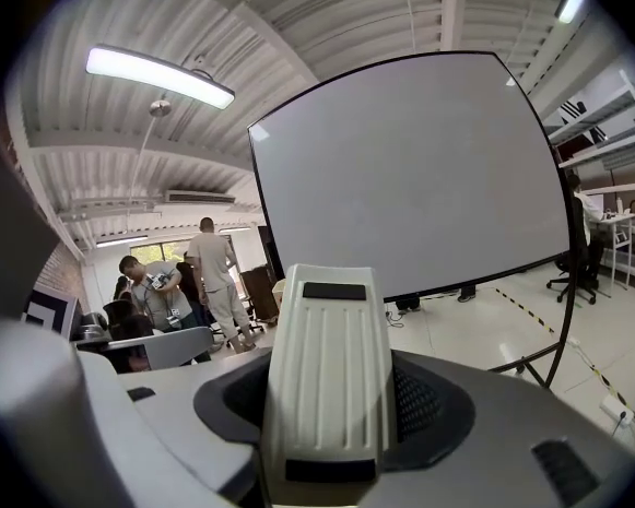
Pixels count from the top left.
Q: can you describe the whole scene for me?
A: it's a bright indoor workspace with a white corrugated ceiling, long lights and a pale floor. a large blank board on a dark frame stands in the middle, with a pale ribbed gripper part in front of it. a few people are gathered on the left, and someone is sitting by a desk on the far right.
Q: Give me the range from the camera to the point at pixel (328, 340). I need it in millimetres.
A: about 74mm
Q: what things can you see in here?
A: there's a big whiteboard on a black frame, a ribbed white plastic piece up front, a few people, some chairs, shelves and ceiling lights.
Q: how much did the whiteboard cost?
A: can't tell that from a photo
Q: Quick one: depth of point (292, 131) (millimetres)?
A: about 561mm
